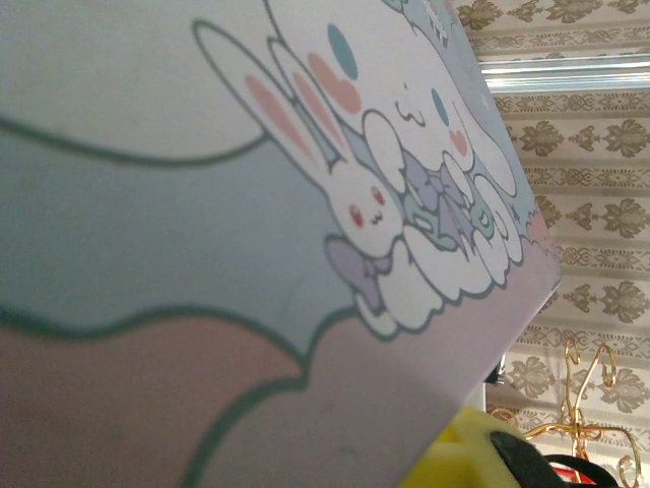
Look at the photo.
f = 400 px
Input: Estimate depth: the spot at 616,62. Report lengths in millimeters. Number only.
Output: 677
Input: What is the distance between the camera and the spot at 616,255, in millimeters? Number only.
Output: 660
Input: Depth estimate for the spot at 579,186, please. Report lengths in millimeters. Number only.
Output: 691
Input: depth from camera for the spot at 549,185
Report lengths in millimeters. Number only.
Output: 704
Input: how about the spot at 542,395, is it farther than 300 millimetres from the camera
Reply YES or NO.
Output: YES
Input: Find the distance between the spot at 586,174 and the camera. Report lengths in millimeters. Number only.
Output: 691
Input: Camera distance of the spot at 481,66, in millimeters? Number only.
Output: 741
